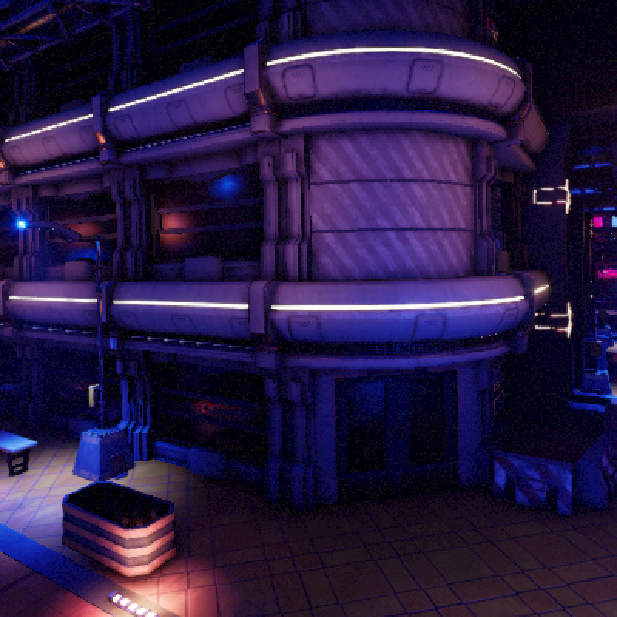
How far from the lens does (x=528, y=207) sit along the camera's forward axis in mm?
15326

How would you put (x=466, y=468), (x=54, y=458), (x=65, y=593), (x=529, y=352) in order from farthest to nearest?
(x=529, y=352)
(x=54, y=458)
(x=466, y=468)
(x=65, y=593)

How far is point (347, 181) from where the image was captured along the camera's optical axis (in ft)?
32.4

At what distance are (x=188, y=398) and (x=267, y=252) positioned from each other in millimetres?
4791

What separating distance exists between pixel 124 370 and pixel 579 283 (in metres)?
19.7

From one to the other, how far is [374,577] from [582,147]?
16.4 m

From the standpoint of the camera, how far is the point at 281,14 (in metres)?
9.66

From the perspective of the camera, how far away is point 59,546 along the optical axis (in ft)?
30.4

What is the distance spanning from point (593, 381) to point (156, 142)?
16181mm

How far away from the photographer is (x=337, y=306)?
9208mm

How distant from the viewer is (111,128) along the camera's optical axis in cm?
1168

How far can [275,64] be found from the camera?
906cm

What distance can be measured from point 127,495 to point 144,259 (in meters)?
5.93

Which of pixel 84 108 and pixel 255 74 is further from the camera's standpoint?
pixel 84 108

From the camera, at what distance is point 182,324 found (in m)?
11.0

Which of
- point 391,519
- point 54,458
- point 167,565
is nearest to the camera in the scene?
point 167,565

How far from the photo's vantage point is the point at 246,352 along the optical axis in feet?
34.3

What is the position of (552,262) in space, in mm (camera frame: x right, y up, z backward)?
(7405, 1447, -15158)

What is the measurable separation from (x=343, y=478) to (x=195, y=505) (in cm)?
318

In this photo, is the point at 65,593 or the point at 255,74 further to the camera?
the point at 255,74

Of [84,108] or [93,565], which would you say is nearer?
[93,565]

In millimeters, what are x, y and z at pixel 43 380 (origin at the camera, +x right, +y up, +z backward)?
(-8444, -2223, -15703)

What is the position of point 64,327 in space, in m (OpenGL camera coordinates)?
(-7.00, -0.50, -13.99)
